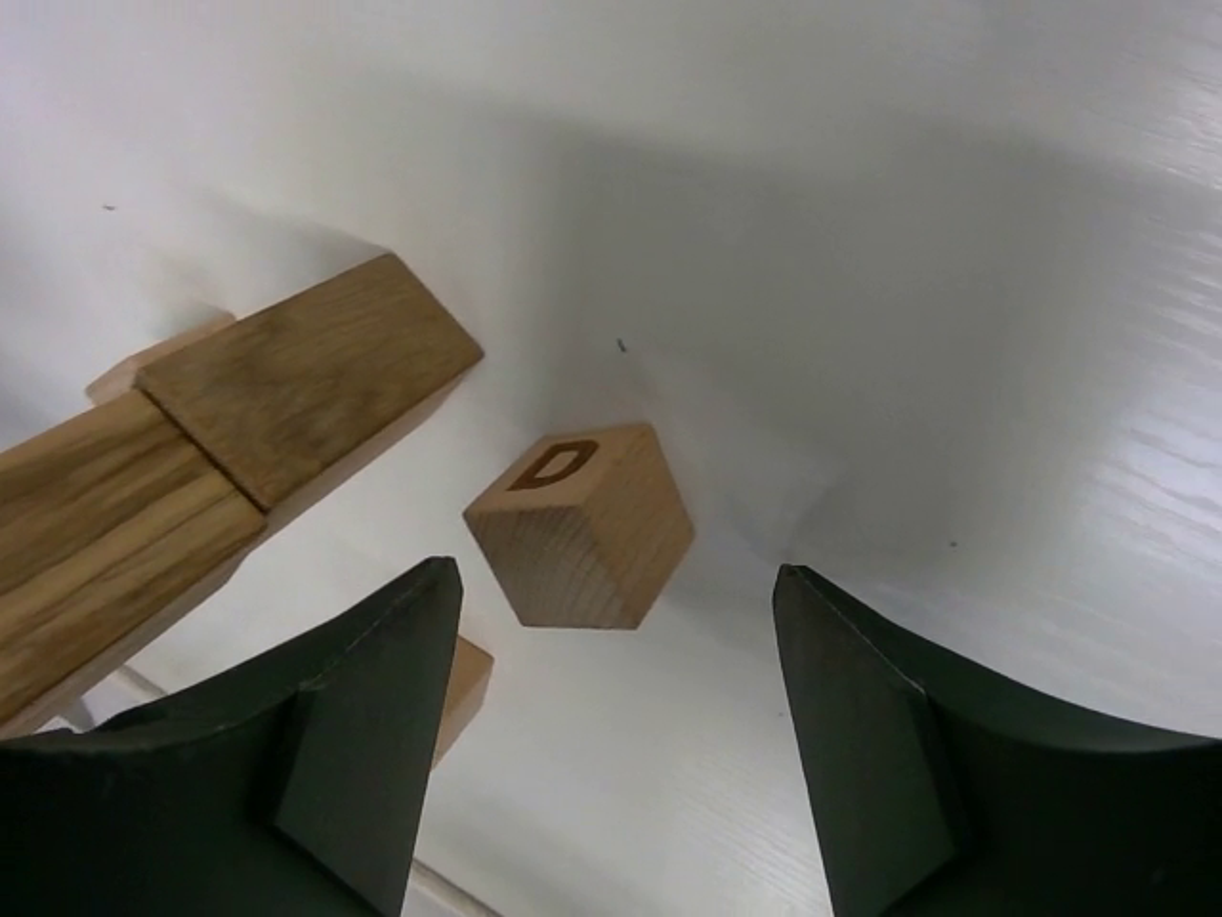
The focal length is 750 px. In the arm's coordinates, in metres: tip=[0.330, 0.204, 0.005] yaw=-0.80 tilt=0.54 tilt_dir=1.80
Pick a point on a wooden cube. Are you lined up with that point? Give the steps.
Wooden cube: at (583, 533)
Spot straight below the gripper: (610, 577)
Gap right in the picture ≈ -0.001 m
Gap up in the picture ≈ 0.016 m
Picture right, in the arm's axes = (cos(yaw), sin(yaw)) = (cos(-0.80), sin(-0.80)) = (0.697, -0.717)
Picture up, in the arm's axes = (-sin(yaw), cos(yaw)) = (0.717, 0.697)
Move = gap right * picture right + gap up * picture up = -0.001 * (0.697, -0.717) + 0.016 * (0.717, 0.697) = (0.011, 0.012) m
Target = tip + move = (0.330, 0.204) + (0.011, 0.012) = (0.341, 0.216) m
Distance to move = sqrt(0.011^2 + 0.012^2) = 0.016 m
Lined up (within 0.02 m)? 0.016 < 0.02, so yes
